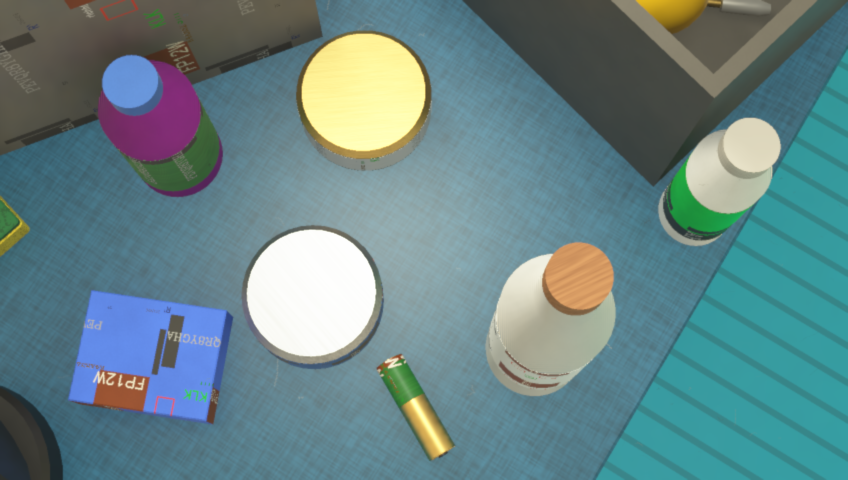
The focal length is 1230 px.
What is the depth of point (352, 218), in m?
0.78
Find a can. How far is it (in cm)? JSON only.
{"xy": [364, 100], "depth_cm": 76.5}
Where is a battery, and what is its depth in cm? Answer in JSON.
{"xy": [415, 407], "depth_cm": 73.9}
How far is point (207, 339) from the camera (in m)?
0.74
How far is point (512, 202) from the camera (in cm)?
78.7
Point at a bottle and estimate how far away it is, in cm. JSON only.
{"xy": [551, 319], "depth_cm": 57.8}
